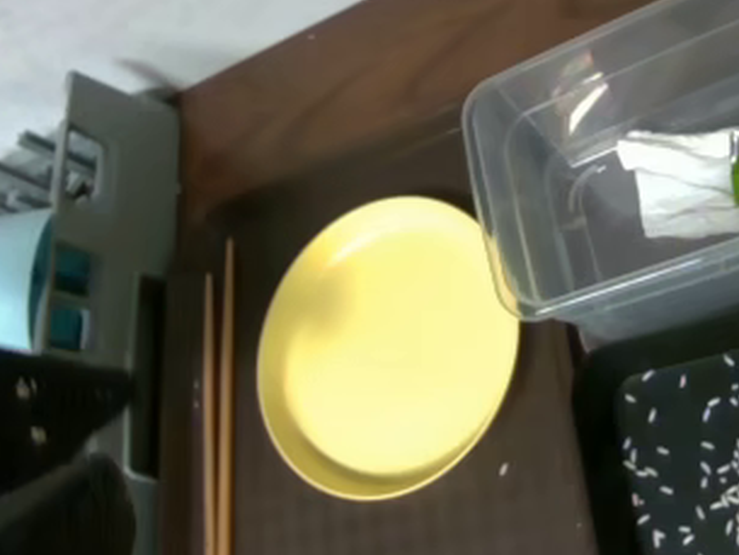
Q: I'd like the distance from the camera to the spot at pixel <228, 47>.
(a) 66 centimeters
(b) 108 centimeters
(c) 178 centimeters
A: a
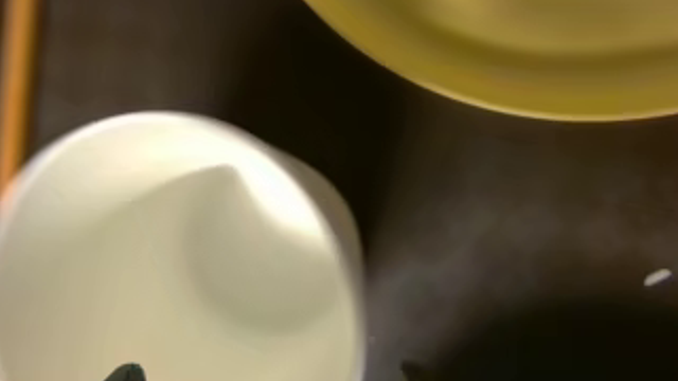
Q: I'd like the distance from the camera to the spot at pixel <369, 212>.
(a) 31 centimeters
(b) 20 centimeters
(c) 13 centimeters
(d) 47 centimeters
A: b
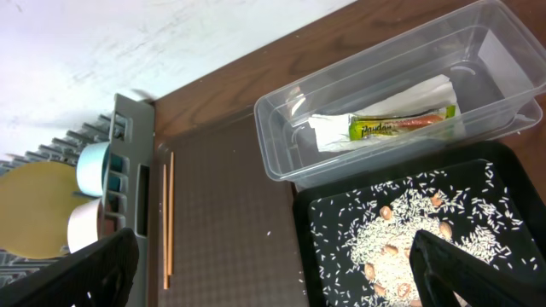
Q: I'd like the distance from the camera to the spot at pixel <138, 287>.
(a) 49 centimeters
(b) 89 centimeters
A: a
